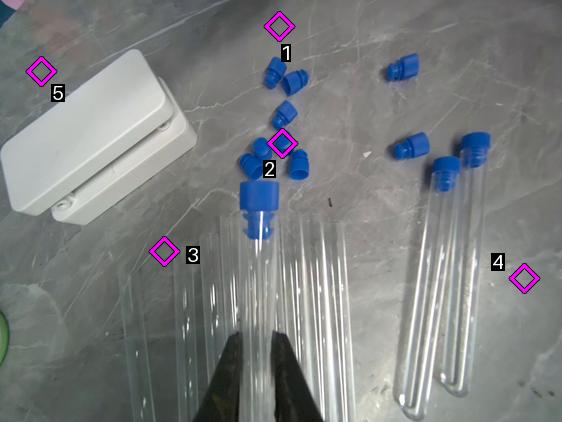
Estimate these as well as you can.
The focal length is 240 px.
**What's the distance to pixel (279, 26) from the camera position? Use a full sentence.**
The camera is separated from pixel (279, 26) by 232 millimeters.

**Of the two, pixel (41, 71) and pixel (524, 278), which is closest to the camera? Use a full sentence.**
Comparing pixel (41, 71) and pixel (524, 278), the smaller distance from the camera belongs to pixel (524, 278).

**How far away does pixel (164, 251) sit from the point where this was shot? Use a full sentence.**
Looking through the camera, pixel (164, 251) is about 197 millimeters away.

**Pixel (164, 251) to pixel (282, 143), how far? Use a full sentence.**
The distance from pixel (164, 251) to pixel (282, 143) is 131 millimeters.

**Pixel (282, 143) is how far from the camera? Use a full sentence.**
Along the camera's viewing axis, pixel (282, 143) is 187 millimeters out.

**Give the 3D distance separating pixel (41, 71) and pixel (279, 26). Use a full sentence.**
Measured point to point, pixel (41, 71) and pixel (279, 26) are 291 millimeters apart.

